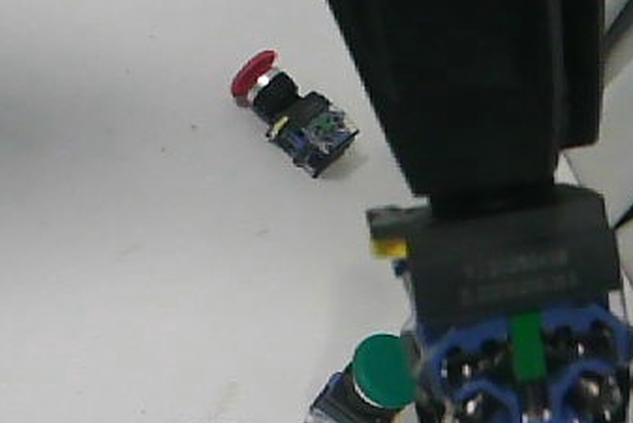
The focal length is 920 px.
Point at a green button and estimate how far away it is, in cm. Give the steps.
Location: (378, 367)
Edges: (370, 336), (394, 409)
Span in pixels = sqrt((394 - 370)^2 + (409 - 336)^2) = 77 px
Actual span ≈ 3.9 cm
Distance = focal length * actual span / span in pixels = 920 * 3.9 / 77 = 46.6 cm
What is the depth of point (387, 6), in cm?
11.5
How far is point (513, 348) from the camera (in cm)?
14.0
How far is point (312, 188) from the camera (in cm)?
58.5
